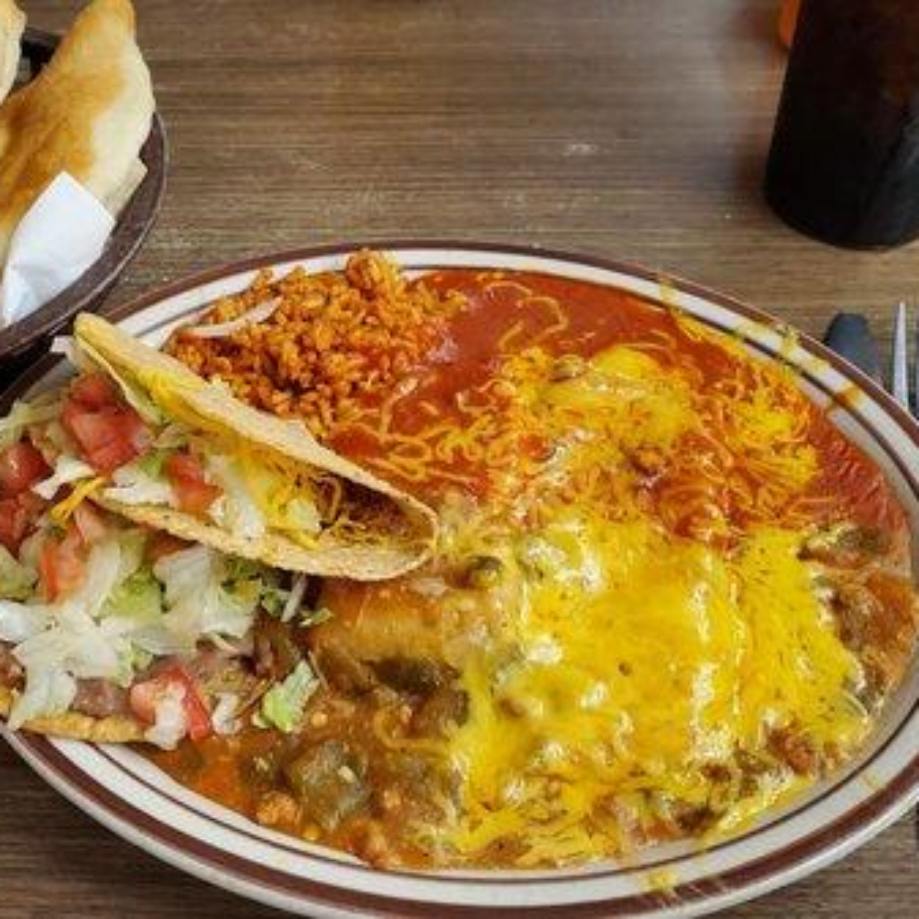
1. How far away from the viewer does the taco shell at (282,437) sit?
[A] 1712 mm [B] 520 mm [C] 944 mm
B
